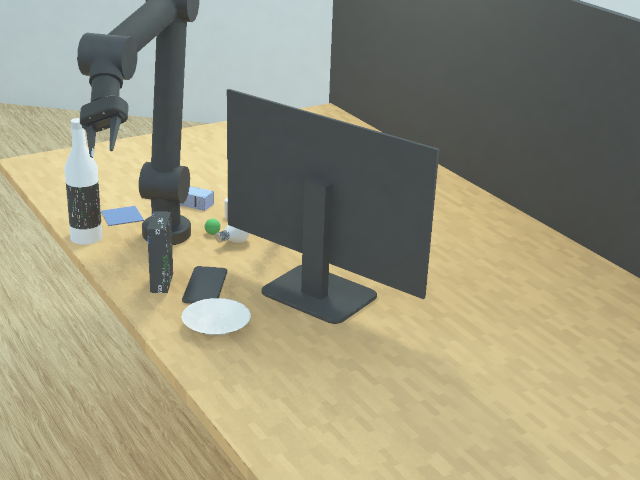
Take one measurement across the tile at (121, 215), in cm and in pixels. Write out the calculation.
Physical span ≈ 8.5 cm
Opposite edges: (105, 218), (139, 213)
Apparent span = √((139 - 105)² + (218 - 213)²) = 34 px
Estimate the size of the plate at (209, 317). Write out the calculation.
Physical span ≈ 14.2 cm
Opposite edges: (182, 317), (250, 317)
Apparent span = 250 - 182 = 68 px
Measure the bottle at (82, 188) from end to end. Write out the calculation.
Physical span ≈ 30.8 cm
Opposite edges: (76, 118), (87, 243)
Apparent span = √((87 - 76)² + (243 - 118)²) = 125 px
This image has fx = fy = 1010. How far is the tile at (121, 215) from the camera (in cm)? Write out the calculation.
Distance = focal length × physical span / apparent span = 1010 × 8.5 / 34 = 252.5 cm
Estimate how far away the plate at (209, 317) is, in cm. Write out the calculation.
Distance = focal length × physical span / apparent span = 1010 × 14.2 / 68 = 210.9 cm
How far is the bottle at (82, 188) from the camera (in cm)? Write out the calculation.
Distance = focal length × physical span / apparent span = 1010 × 30.8 / 125 = 248.9 cm
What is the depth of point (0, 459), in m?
2.895
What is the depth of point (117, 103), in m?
2.027
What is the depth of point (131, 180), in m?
2.764
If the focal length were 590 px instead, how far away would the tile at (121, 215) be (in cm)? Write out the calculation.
Distance = focal length × physical span / apparent span = 590 × 8.5 / 34 = 147.5 cm
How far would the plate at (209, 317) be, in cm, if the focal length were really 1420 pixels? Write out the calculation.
Distance = focal length × physical span / apparent span = 1420 × 14.2 / 68 = 296.5 cm
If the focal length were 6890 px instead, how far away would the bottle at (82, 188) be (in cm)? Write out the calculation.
Distance = focal length × physical span / apparent span = 6890 × 30.8 / 125 = 1697.7 cm
